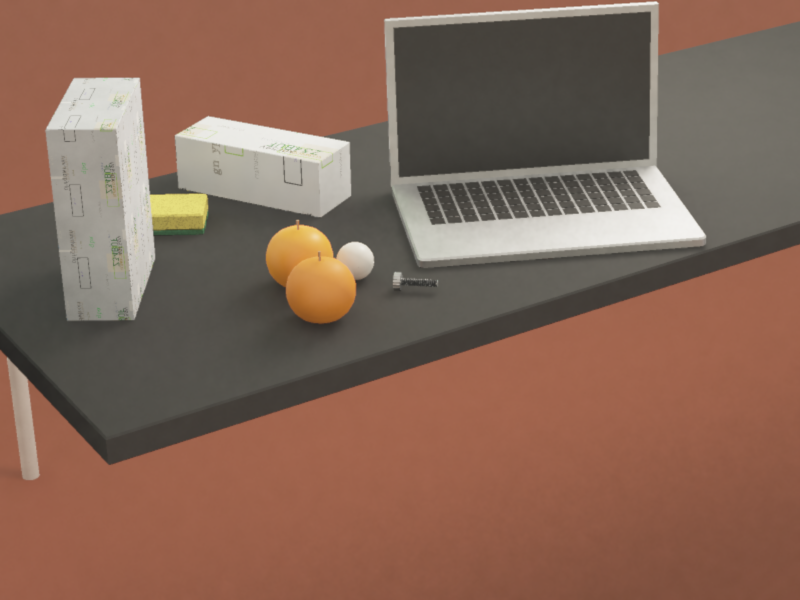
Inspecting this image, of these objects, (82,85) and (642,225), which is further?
(642,225)

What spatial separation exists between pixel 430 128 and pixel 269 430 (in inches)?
46.45

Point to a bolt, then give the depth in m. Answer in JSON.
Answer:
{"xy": [409, 282], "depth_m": 1.895}

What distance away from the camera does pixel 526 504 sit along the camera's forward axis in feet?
9.681

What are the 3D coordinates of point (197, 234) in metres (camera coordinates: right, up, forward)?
(-0.228, 0.074, 2.040)

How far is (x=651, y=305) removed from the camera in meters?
3.586

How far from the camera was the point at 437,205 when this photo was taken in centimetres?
206.9

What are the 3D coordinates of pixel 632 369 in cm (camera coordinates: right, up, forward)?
(42.9, -12.8, 335.2)

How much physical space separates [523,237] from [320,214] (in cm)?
24.4

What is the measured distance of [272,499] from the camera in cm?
297.9

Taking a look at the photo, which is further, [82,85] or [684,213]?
[684,213]

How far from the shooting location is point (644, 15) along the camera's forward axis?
6.898ft

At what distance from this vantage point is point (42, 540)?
2.884 metres

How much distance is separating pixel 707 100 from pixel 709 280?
52.13 inches

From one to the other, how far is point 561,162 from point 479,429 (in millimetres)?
1093

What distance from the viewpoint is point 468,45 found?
82.10 inches

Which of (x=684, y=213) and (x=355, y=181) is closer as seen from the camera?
(x=684, y=213)

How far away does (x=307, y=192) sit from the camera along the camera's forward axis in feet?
6.793
